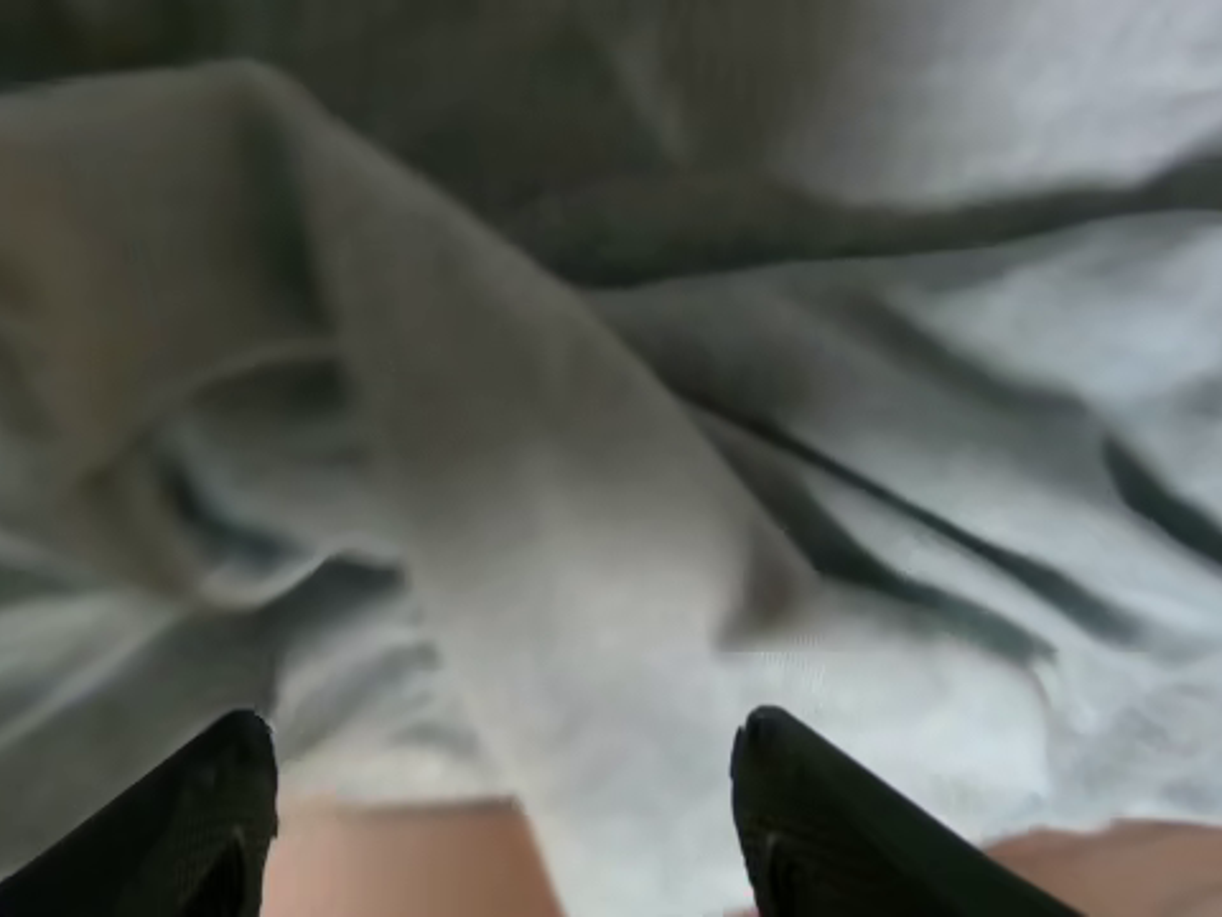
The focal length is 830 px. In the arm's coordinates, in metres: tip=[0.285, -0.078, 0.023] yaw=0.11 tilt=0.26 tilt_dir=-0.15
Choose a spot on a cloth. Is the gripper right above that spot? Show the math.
Cloth: pixel (202, 421)
Spot straight below the gripper: (455, 611)
Gap right in the image ≈ -0.027 m
Gap up in the image ≈ 0.034 m
Image right, in the arm's axes = (cos(yaw), sin(yaw)) = (cos(0.11), sin(0.11)) = (0.994, 0.110)
Image up, in the arm's axes = (-sin(yaw), cos(yaw)) = (-0.110, 0.994)
Move = gap right * image right + gap up * image up = -0.027 * (0.994, 0.110) + 0.034 * (-0.110, 0.994) = (-0.031, 0.031) m
New position = tip + move = (0.285, -0.078) + (-0.031, 0.031) = (0.254, -0.047) m
Distance to move = sqrt((-0.031)^2 + 0.031^2) = 0.044 m
Lined up (within 0.02 m)? 0.044 >= 0.02, so no
